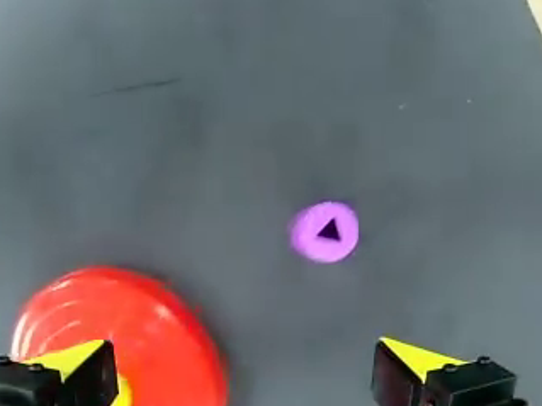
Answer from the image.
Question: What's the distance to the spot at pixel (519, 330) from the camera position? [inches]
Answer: 9.1 inches

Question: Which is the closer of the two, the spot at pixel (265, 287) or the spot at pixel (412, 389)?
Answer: the spot at pixel (412, 389)

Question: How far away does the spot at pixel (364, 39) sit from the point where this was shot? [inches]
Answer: 9.7 inches

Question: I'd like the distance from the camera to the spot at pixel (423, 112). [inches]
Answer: 9.5 inches

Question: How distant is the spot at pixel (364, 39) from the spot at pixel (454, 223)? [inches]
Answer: 5.9 inches

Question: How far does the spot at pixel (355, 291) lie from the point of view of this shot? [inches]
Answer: 9.2 inches

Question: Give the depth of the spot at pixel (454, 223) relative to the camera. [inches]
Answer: 9.3 inches

